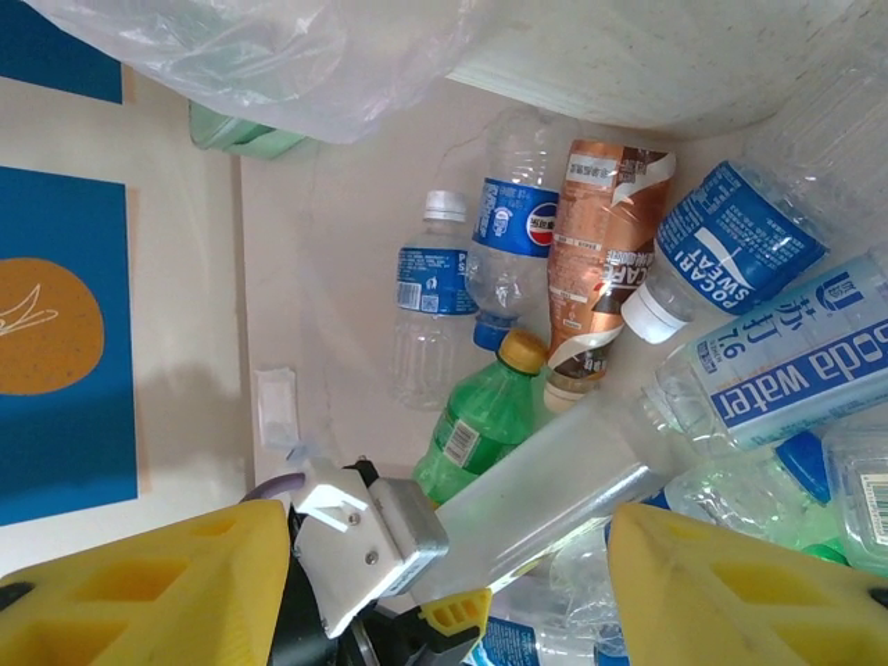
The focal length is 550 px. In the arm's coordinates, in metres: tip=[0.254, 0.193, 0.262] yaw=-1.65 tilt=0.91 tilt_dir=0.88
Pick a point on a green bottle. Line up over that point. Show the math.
Green bottle: at (486, 419)
Going straight down, the gripper lands at: (784, 413)
Error right in the picture: about -0.173 m
Error up in the picture: about -0.023 m
Picture right, in the arm's axes = (cos(yaw), sin(yaw)) = (cos(-1.65), sin(-1.65)) = (-0.079, -0.997)
Picture up, in the arm's axes = (-sin(yaw), cos(yaw)) = (0.997, -0.079)
Move = error right * picture right + error up * picture up = -0.173 * (-0.079, -0.997) + (-0.023) * (0.997, -0.079) = (-0.009, 0.174) m
New position = tip + move = (0.254, 0.193) + (-0.009, 0.174) = (0.245, 0.367) m
Length of the move = sqrt((-0.009)^2 + 0.174^2) = 0.174 m
Lined up before moving (within 0.02 m)? 0.174 >= 0.02, so no
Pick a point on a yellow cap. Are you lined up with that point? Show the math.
Yellow cap: at (522, 350)
Going straight down, the gripper lands at: (784, 413)
Error right in the picture: about -0.153 m
Error up in the picture: about 0.022 m
Picture right, in the arm's axes = (cos(yaw), sin(yaw)) = (cos(-1.65), sin(-1.65)) = (-0.079, -0.997)
Picture up, in the arm's axes = (-sin(yaw), cos(yaw)) = (0.997, -0.079)
Move = error right * picture right + error up * picture up = -0.153 * (-0.079, -0.997) + 0.022 * (0.997, -0.079) = (0.034, 0.151) m
New position = tip + move = (0.254, 0.193) + (0.034, 0.151) = (0.288, 0.344) m
Length of the move = sqrt(0.034^2 + 0.151^2) = 0.155 m
Lined up (within 0.02 m)? 0.155 >= 0.02, so no
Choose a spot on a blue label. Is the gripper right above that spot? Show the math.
Blue label: at (738, 250)
Going straight down, the gripper lands at: (784, 413)
Error right in the picture: about -0.017 m
Error up in the picture: about 0.070 m
Picture right, in the arm's axes = (cos(yaw), sin(yaw)) = (cos(-1.65), sin(-1.65)) = (-0.079, -0.997)
Picture up, in the arm's axes = (-sin(yaw), cos(yaw)) = (0.997, -0.079)
Move = error right * picture right + error up * picture up = -0.017 * (-0.079, -0.997) + 0.070 * (0.997, -0.079) = (0.071, 0.011) m
New position = tip + move = (0.254, 0.193) + (0.071, 0.011) = (0.325, 0.204) m
Length of the move = sqrt(0.071^2 + 0.011^2) = 0.072 m
Lined up (within 0.02 m)? 0.072 >= 0.02, so no
